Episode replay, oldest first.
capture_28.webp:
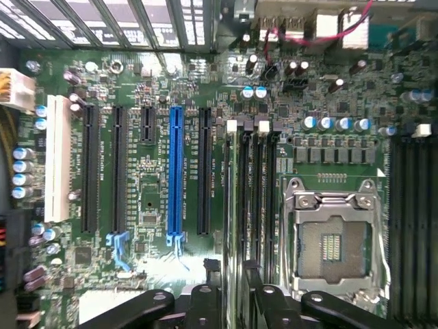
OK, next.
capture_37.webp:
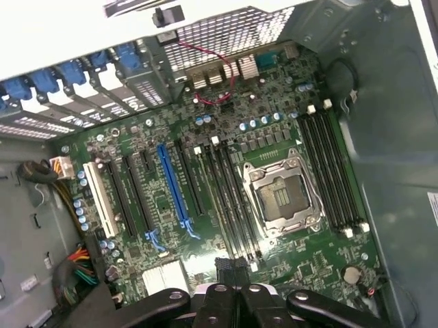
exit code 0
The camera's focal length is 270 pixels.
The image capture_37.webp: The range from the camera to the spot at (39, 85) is 190 mm.
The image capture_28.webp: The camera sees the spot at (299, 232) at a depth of 200 mm.
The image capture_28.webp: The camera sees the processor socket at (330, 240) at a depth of 201 mm.
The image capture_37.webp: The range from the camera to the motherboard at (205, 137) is 316 mm.
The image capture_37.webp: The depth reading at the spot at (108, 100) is 242 mm.
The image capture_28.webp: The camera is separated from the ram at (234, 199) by 200 mm.
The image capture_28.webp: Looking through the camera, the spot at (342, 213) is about 196 mm away.
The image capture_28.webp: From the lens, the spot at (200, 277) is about 199 mm away.
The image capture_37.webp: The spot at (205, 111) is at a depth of 316 mm.
